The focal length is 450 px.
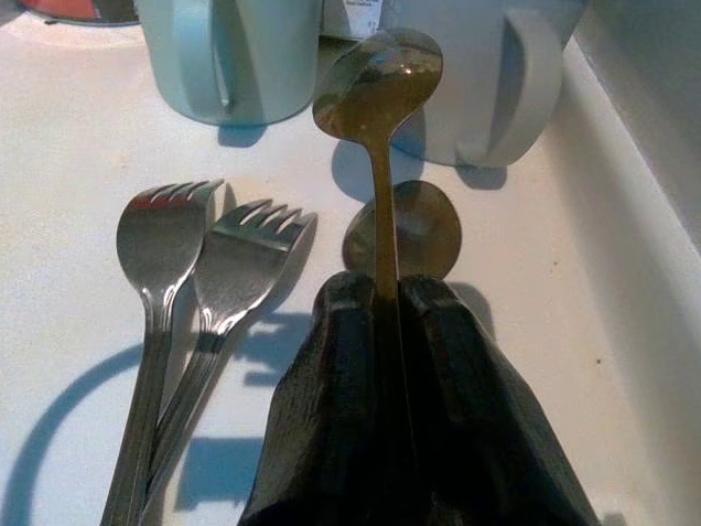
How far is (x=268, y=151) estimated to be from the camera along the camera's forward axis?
0.191 metres

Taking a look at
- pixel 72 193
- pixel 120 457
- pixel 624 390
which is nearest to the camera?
pixel 120 457

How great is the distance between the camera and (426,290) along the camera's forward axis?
87mm

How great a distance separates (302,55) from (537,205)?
12.2 cm

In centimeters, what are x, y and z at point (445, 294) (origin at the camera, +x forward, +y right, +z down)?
(8.5, 1.8, 0.6)

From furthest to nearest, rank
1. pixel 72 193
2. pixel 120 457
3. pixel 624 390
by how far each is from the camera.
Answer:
1. pixel 72 193
2. pixel 624 390
3. pixel 120 457

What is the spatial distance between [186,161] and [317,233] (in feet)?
0.216

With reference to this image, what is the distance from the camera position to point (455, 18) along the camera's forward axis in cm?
14.4

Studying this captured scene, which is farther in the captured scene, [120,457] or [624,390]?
[624,390]

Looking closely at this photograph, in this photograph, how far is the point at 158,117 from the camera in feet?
0.643

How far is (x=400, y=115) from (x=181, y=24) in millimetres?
80

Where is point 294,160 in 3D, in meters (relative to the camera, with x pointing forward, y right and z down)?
(0.189, -0.024, -0.044)

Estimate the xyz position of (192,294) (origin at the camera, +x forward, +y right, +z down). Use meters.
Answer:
(0.134, -0.048, 0.010)

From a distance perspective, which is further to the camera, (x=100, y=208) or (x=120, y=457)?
(x=100, y=208)

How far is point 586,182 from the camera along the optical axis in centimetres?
17.0

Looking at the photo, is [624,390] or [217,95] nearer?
[624,390]

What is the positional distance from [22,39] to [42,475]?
222mm

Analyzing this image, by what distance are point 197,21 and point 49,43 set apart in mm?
132

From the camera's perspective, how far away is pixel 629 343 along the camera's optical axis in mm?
135

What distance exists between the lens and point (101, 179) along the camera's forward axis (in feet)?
0.548

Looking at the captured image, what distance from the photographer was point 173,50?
0.542ft

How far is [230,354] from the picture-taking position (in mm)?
125

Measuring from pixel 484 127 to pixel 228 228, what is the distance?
0.105 m
